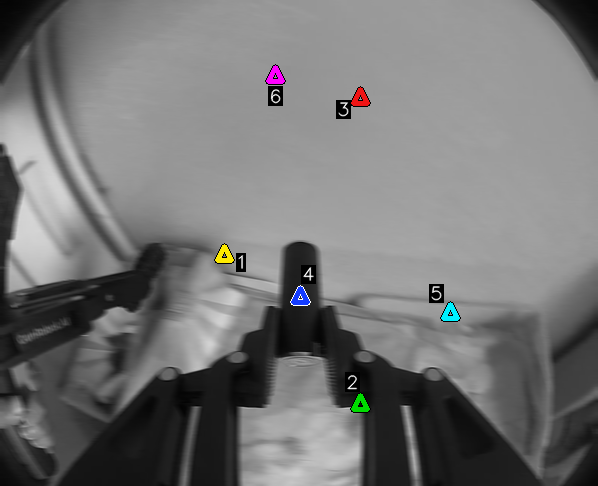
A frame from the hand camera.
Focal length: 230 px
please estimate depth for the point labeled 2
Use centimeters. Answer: Approx. 6.5 centimeters.
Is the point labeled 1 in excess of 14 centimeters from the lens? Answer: Yes.
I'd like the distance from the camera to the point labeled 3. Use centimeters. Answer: Approx. 13.4 centimeters.
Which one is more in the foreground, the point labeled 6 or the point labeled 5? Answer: The point labeled 6.
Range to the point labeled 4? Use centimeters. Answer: Approx. 11.9 centimeters.
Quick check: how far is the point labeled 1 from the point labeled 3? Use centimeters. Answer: Approx. 25.9 centimeters.
